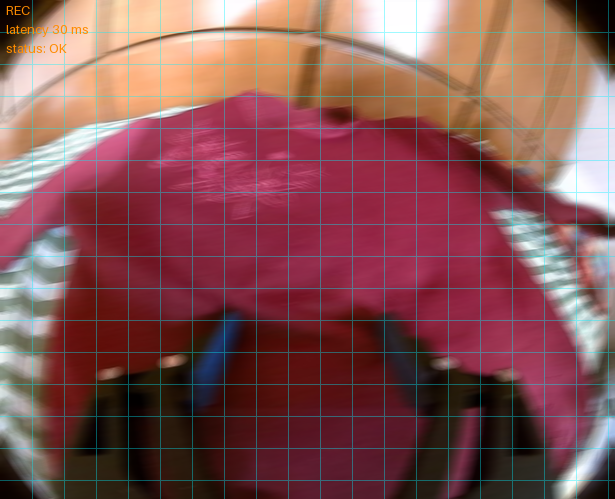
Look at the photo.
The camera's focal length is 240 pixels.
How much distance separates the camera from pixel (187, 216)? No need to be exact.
about 13 cm
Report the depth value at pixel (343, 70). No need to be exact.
about 32 cm
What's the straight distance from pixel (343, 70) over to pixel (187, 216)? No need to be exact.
about 38 cm
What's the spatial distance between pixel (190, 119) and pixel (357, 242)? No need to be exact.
about 22 cm
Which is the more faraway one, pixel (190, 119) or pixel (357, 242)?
pixel (190, 119)
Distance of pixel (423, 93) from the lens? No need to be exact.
about 36 cm
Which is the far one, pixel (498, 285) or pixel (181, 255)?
pixel (498, 285)
